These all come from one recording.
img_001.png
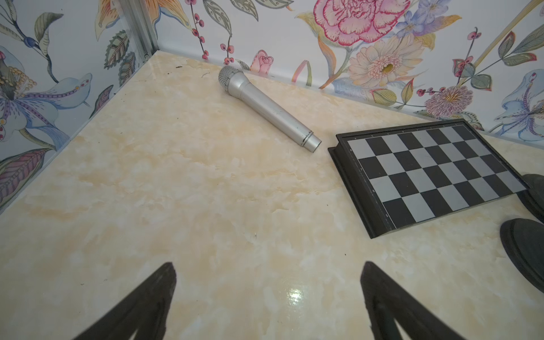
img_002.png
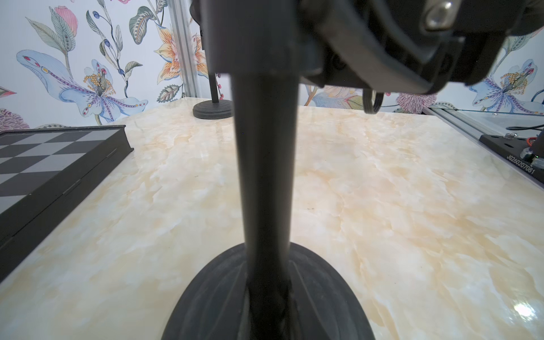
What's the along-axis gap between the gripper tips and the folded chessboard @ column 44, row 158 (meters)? about 0.123 m
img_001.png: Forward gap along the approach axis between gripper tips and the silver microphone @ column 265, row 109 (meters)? about 0.278 m
